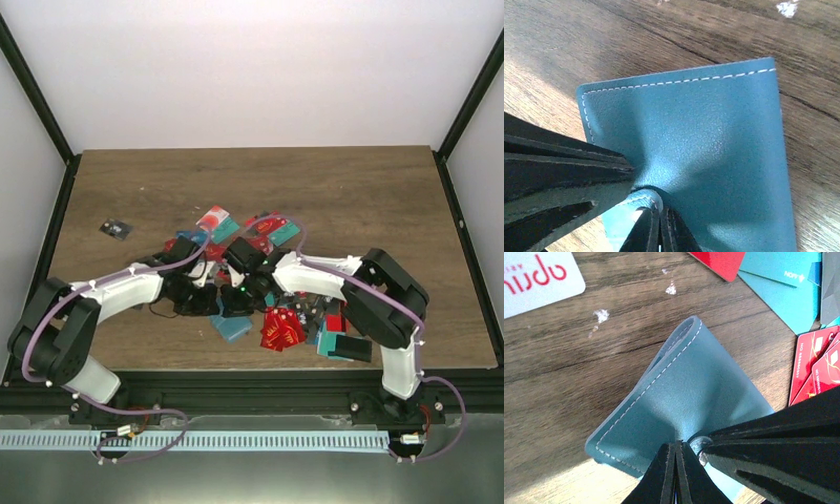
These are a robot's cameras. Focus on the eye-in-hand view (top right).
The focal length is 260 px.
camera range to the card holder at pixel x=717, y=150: 7.9cm
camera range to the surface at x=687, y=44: 9.0cm
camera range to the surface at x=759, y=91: 7.1cm
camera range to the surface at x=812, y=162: 8.4cm
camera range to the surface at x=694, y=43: 8.9cm
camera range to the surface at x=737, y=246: 8.3cm
